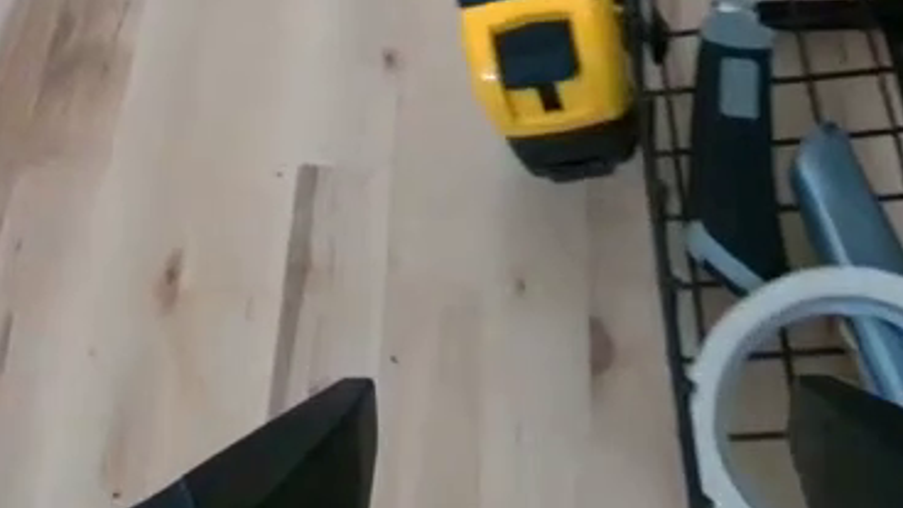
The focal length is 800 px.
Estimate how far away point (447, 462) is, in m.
0.316
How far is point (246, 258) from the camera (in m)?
0.351
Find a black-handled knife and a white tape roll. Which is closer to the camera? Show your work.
Black-handled knife: pixel (725, 119), depth ≈ 30.3 cm
White tape roll: pixel (712, 408), depth ≈ 26.0 cm
Depths: 26.0 < 30.3
Closer: white tape roll
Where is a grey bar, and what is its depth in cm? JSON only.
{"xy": [855, 217], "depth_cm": 29.0}
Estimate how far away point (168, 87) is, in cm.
38.6
